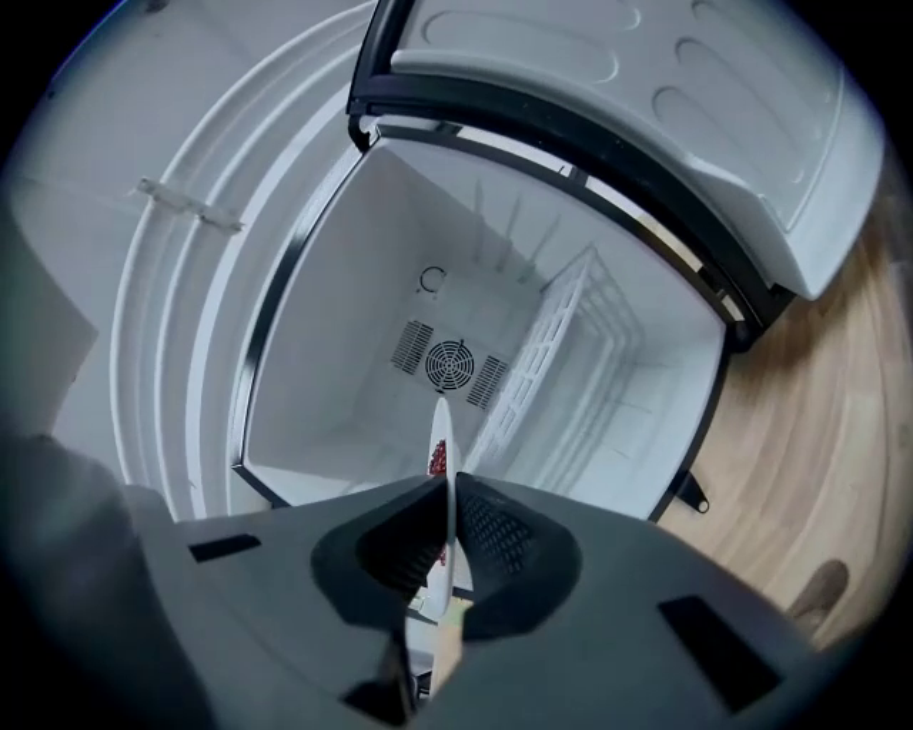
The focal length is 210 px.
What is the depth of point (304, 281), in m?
0.169
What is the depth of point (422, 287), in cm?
35.4
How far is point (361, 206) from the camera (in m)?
0.176
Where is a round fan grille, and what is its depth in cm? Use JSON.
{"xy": [448, 364], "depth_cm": 36.0}
